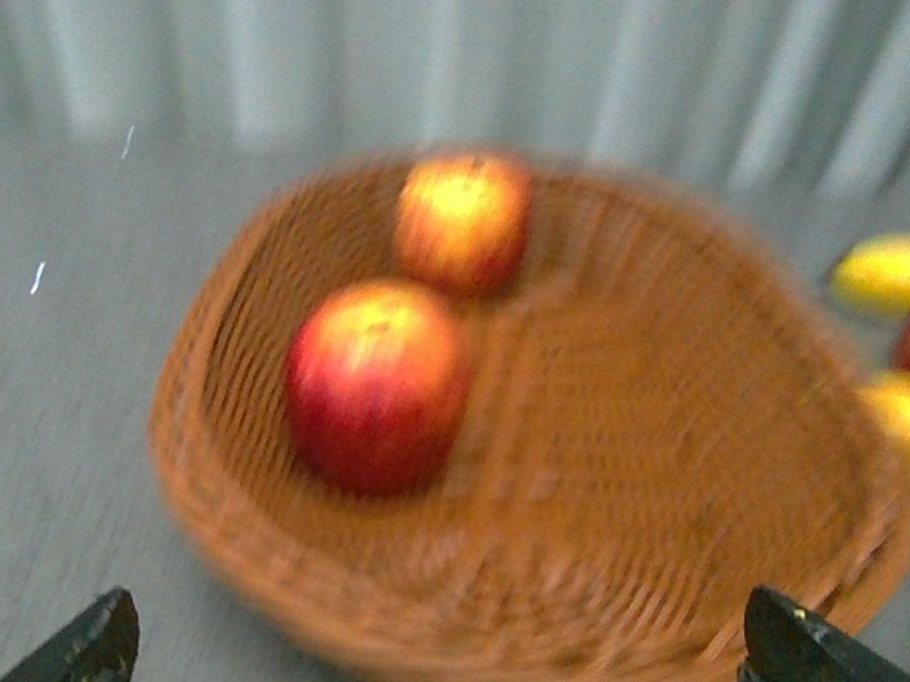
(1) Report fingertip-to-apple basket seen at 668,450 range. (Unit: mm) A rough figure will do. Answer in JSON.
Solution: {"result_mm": 228}
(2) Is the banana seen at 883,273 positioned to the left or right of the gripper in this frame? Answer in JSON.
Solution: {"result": "right"}
